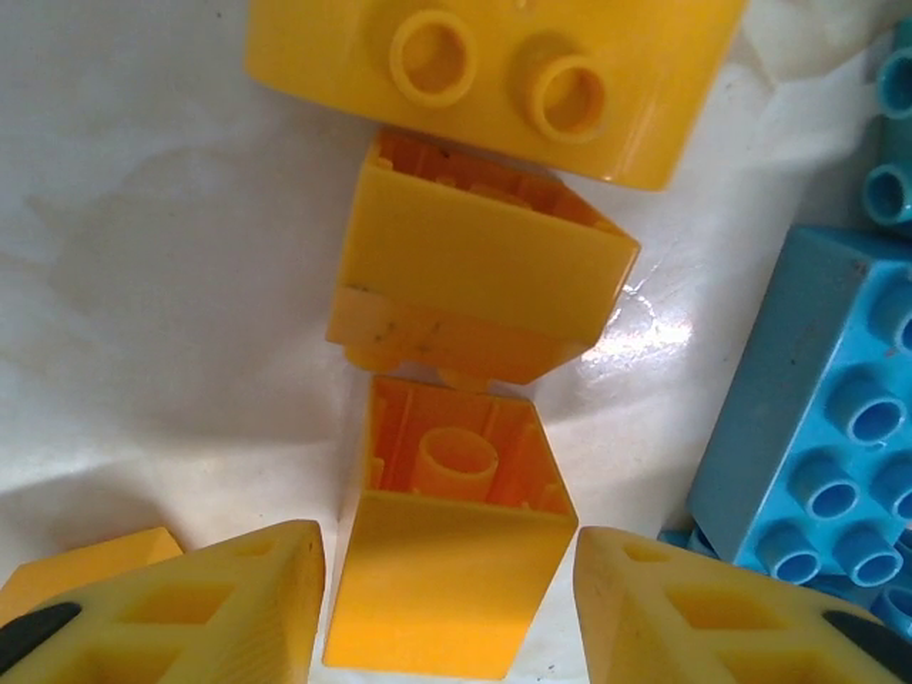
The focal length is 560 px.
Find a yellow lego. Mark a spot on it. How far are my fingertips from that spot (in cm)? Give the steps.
Where the fingertips would meet: at (451, 551), depth ~ 9.4 cm
Yellow lego: at (463, 526), depth ~ 7.9 cm
Ahead = object depth - fingertip depth = 7.9 - 9.4 = -1.5 cm
Right of the fingertips ~ 0.2 cm
Down from the fingertips ~ -0.9 cm
Straight-line distance = sqrt(ahead**2 + right**2 + down**2) = sqrt((-1.5)**2 + 0.2**2 + (-0.9)**2) = 1.8 cm
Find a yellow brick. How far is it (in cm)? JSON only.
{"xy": [580, 86], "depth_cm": 6.3}
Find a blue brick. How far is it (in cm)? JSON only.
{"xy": [802, 490], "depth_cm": 9.5}
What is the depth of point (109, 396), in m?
0.10
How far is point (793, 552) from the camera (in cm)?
9.9
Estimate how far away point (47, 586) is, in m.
0.10
